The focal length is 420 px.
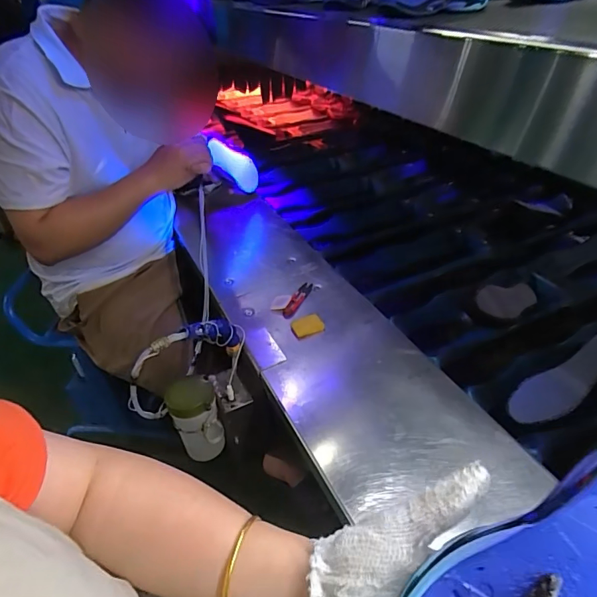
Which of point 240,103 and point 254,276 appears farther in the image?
point 240,103

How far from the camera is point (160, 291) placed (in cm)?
98.3

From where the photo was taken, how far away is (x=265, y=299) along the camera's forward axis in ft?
2.620

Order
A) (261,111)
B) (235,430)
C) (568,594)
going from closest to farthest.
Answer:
(568,594)
(235,430)
(261,111)

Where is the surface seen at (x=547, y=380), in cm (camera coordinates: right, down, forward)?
(37.1, 12.2, 63.2)

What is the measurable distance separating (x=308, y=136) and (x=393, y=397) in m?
1.334

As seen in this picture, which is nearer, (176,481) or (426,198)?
(176,481)

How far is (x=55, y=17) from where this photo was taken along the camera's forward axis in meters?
0.830

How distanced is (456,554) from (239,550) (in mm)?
140

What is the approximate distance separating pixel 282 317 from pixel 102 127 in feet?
1.776

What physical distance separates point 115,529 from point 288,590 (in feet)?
0.398

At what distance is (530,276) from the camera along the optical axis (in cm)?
88.6

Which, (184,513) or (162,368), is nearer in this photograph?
(184,513)

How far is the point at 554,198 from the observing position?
118.0 cm

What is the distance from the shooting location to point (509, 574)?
0.222 metres

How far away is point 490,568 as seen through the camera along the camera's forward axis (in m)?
0.225

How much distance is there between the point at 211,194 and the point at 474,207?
0.748m

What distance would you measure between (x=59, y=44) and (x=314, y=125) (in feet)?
3.959

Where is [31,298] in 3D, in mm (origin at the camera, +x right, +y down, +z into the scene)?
(-1124, 1, 1790)

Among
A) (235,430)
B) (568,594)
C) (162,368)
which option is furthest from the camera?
(162,368)

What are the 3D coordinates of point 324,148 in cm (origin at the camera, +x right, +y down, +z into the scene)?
(9.7, -55.6, 158.0)

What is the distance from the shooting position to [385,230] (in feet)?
3.601

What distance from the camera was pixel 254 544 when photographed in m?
0.286
